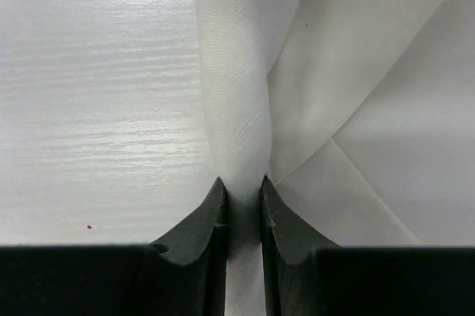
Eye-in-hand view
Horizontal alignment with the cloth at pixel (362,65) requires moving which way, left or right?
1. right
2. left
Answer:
1
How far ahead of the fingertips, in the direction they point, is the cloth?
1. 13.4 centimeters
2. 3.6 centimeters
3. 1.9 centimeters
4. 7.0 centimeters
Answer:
2
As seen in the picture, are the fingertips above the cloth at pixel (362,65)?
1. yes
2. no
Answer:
2
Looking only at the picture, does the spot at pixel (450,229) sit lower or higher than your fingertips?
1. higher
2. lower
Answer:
2
